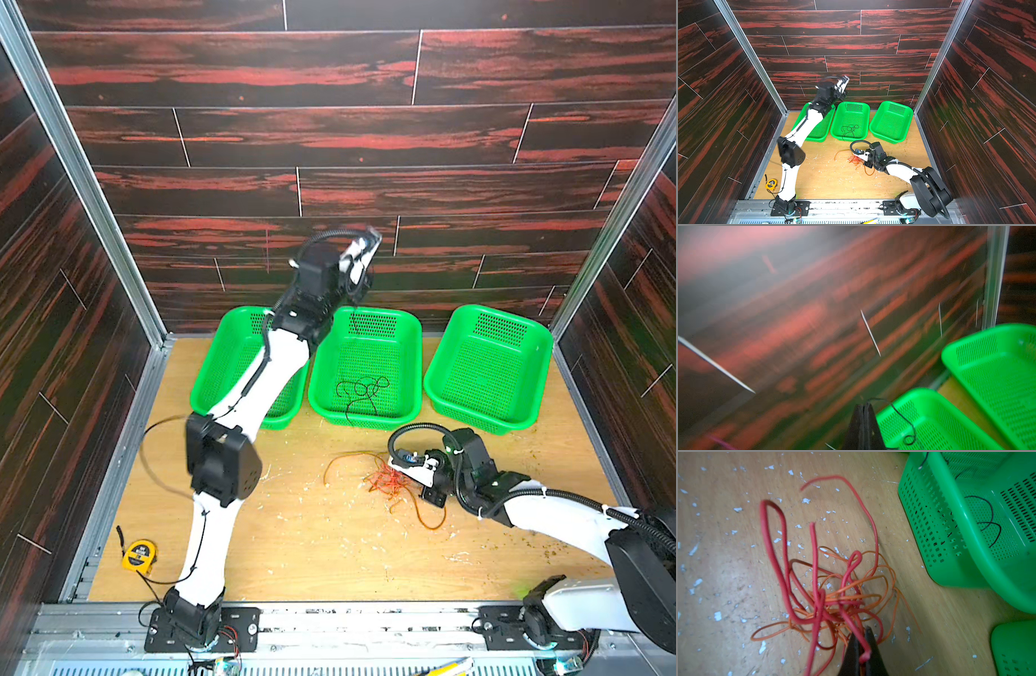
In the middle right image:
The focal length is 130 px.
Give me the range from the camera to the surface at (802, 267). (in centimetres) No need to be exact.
19 cm
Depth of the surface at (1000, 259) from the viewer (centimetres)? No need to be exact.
42 cm
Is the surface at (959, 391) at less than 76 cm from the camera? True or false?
true
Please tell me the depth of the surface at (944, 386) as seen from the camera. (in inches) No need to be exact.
18 in
